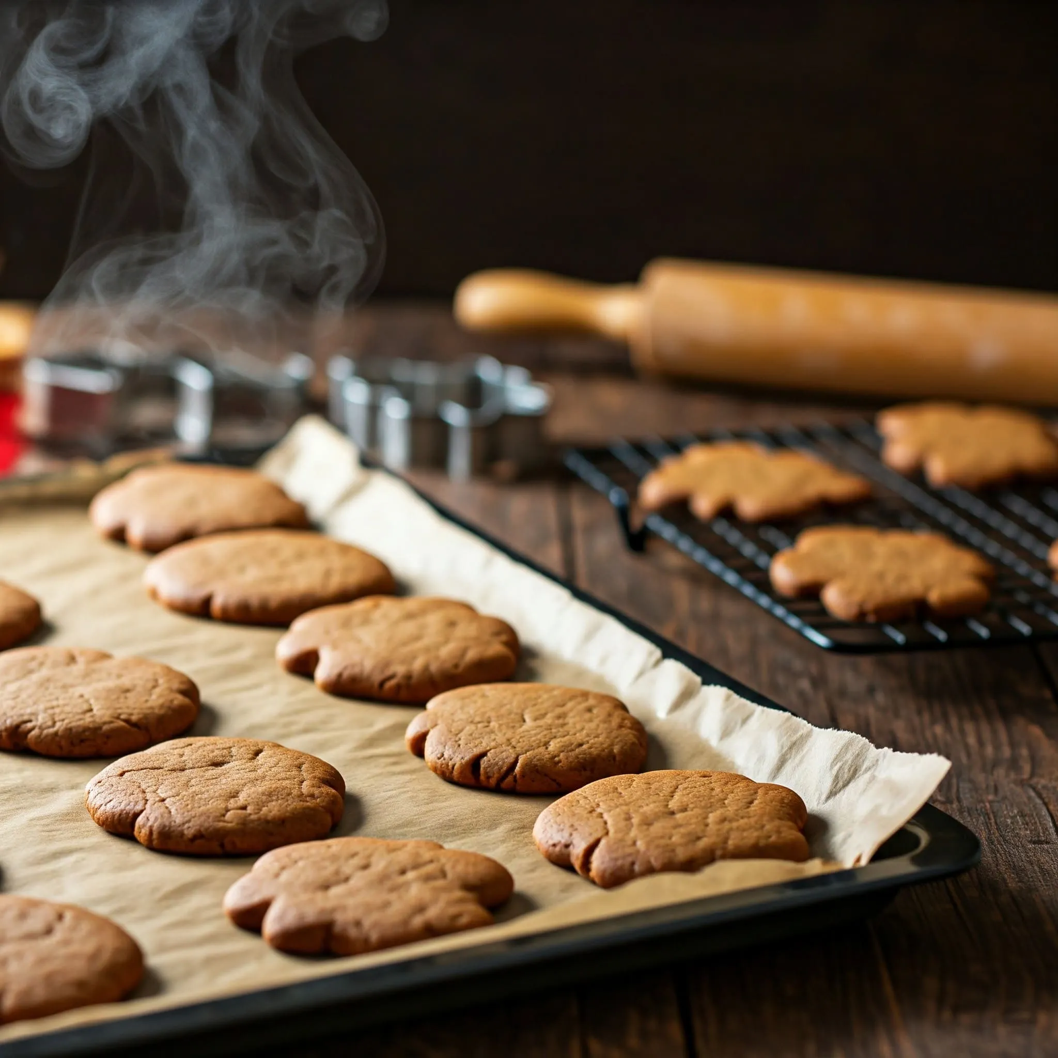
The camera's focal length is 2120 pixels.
shallower of the rolling pin handle and the gingerbread cookie seen at (x=364, y=895): the gingerbread cookie
closest between the point at (x=167, y=511) and the metal cookie cutter seen at (x=162, y=399): the point at (x=167, y=511)
camera range to the point at (x=1004, y=354): 0.86 m
depth reading for the point at (x=134, y=308): 0.98 m
